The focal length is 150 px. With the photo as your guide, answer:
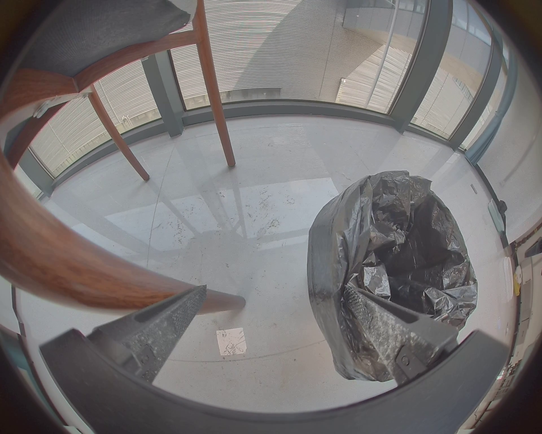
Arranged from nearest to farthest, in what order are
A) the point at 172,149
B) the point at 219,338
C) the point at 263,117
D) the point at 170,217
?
the point at 219,338, the point at 170,217, the point at 172,149, the point at 263,117

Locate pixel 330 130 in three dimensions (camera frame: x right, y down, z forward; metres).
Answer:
(0.303, -0.440, 0.643)

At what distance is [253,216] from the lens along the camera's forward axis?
394mm

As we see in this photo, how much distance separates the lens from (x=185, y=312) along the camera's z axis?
6.8cm

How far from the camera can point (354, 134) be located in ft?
2.136

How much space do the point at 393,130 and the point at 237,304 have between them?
4.376 ft

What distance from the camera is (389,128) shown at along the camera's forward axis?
30.49 inches

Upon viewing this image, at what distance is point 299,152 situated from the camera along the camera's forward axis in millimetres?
535

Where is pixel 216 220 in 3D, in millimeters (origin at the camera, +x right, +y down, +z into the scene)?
(-146, 7, 384)

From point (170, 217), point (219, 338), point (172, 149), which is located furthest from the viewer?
point (172, 149)

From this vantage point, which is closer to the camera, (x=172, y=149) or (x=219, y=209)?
(x=219, y=209)

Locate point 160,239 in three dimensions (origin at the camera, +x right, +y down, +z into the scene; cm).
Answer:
(-30.4, 6.0, 34.7)

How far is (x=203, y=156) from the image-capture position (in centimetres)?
50.7

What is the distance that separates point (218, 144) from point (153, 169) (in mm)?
281

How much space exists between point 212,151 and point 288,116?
1.483 feet

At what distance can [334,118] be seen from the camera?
2.364 ft

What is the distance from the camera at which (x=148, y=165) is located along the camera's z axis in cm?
48.4

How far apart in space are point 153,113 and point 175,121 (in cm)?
24.5

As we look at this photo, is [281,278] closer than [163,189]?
Yes

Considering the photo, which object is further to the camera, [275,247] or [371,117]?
[371,117]

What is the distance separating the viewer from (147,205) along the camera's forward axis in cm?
39.6

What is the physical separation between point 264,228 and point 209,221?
0.500 feet

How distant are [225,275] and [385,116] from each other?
4.574 ft
